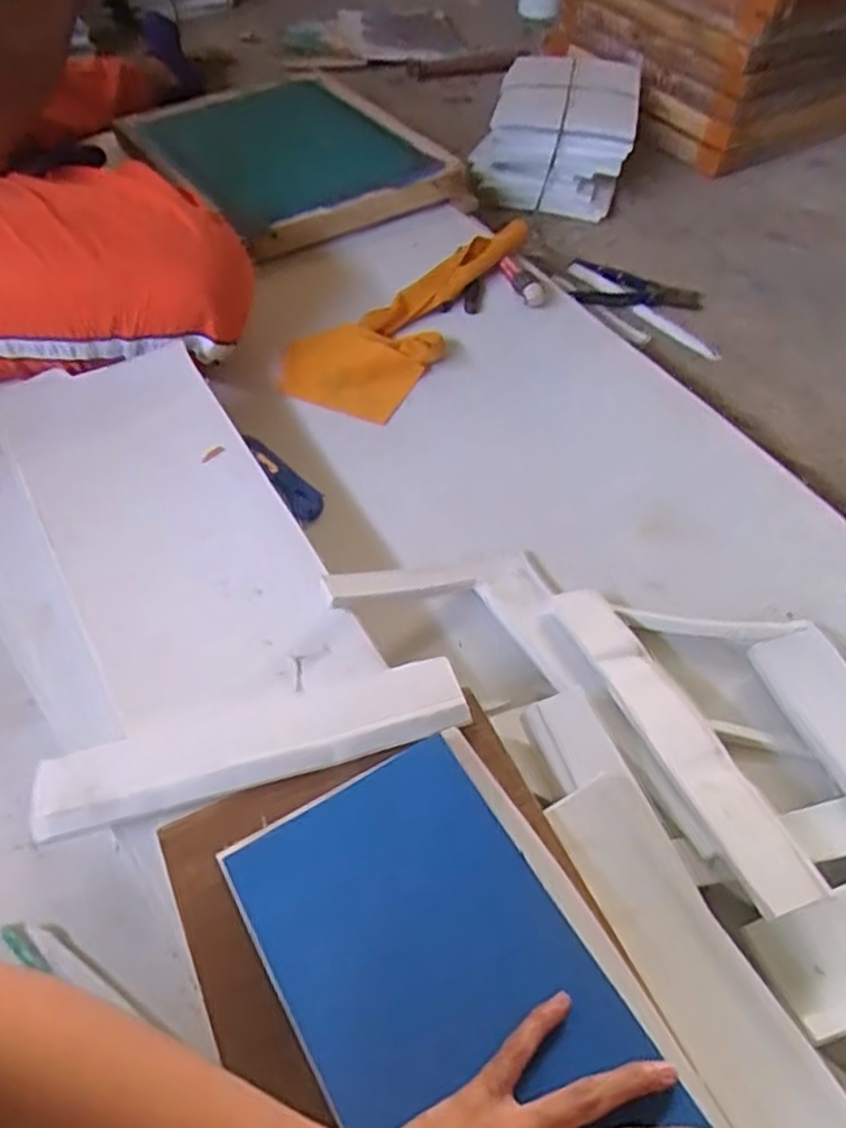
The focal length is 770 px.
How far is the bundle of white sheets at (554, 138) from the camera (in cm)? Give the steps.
Opposite edges: (474, 148), (633, 148)
Actual size ≈ 27.6 cm
Size in pixels = 633 - 474 = 159 px
Distance = focal length * actual size / size in pixels = 770 * 27.6 / 159 = 133.7 cm
